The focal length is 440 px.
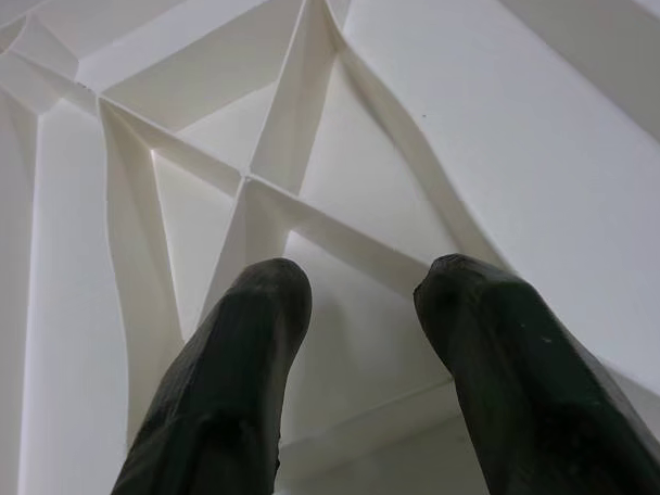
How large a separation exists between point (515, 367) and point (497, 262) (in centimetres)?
5.8

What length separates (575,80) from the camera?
5.51 inches

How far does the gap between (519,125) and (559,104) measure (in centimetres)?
1.5

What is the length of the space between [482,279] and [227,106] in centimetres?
14.0

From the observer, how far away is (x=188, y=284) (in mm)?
150

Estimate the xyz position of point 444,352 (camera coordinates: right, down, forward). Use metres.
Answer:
(0.023, 0.021, 0.090)

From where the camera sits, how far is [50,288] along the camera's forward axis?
0.572 ft

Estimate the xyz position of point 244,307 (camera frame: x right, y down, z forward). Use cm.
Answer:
(-1.4, 1.0, 7.0)

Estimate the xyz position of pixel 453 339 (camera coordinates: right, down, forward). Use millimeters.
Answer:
(23, 17, 83)

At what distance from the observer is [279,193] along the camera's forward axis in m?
0.141

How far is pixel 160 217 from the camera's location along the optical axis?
0.168m

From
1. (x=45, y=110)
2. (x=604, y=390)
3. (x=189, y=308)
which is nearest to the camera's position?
(x=604, y=390)

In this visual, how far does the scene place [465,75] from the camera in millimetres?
152

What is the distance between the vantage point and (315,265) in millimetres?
139

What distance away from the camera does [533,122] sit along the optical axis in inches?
5.40

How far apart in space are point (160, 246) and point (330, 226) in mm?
65

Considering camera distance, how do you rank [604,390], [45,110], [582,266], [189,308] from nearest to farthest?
[604,390] → [582,266] → [189,308] → [45,110]

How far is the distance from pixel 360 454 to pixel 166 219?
0.367 feet

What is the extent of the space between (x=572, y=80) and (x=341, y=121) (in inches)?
3.02

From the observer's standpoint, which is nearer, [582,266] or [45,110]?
[582,266]

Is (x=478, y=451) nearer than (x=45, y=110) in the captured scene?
Yes

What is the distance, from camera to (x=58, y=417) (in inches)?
5.93
